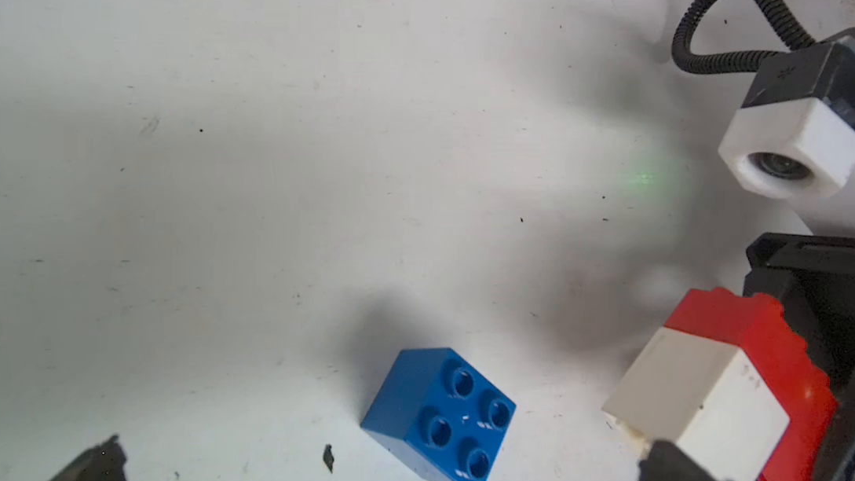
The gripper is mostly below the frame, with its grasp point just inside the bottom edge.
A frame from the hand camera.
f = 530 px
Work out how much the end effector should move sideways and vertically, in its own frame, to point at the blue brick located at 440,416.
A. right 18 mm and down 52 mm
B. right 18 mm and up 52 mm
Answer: A. right 18 mm and down 52 mm
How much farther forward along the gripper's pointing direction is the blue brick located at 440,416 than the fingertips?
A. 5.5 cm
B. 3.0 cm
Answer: A. 5.5 cm
